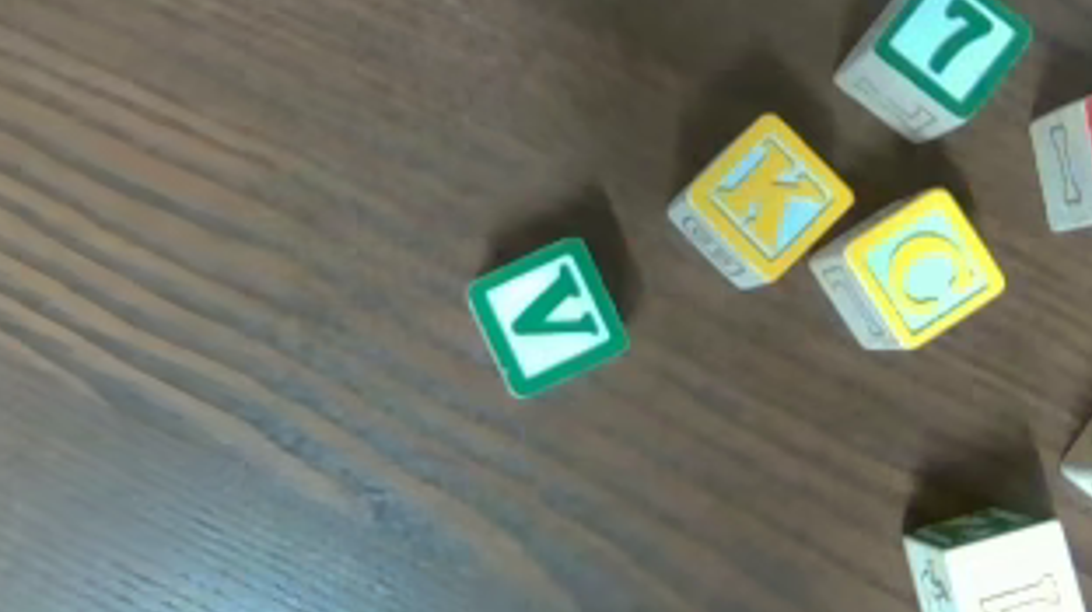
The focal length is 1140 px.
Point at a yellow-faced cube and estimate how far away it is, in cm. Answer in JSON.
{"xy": [761, 204], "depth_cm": 27.1}
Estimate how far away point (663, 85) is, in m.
0.303
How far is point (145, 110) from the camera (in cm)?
30.3
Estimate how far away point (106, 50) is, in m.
0.303
